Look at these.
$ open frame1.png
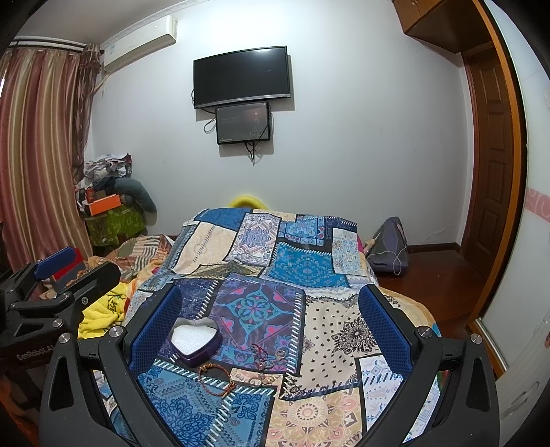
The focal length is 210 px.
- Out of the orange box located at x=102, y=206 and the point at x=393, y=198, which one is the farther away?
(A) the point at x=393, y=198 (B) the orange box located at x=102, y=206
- A
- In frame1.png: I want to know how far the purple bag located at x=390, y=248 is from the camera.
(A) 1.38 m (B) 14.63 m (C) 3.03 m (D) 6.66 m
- A
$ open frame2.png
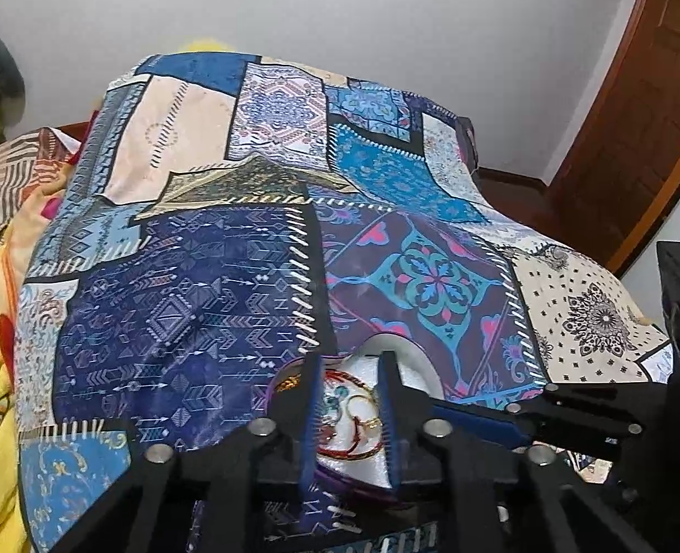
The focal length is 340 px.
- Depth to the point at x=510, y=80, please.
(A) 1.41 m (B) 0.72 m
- A
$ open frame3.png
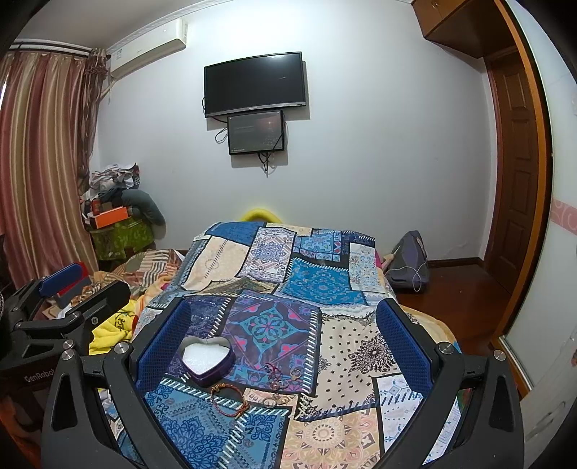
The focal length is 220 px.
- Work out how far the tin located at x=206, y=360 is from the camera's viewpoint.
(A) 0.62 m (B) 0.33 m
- B
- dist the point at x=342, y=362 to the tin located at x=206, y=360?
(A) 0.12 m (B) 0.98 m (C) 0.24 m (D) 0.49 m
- C
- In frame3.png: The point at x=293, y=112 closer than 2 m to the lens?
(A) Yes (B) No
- A
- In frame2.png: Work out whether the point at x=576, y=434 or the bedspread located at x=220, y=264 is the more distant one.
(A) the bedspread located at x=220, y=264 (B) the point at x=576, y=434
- A
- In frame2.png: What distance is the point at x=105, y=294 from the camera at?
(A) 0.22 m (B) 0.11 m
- A
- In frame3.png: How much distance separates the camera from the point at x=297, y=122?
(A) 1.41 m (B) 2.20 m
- A
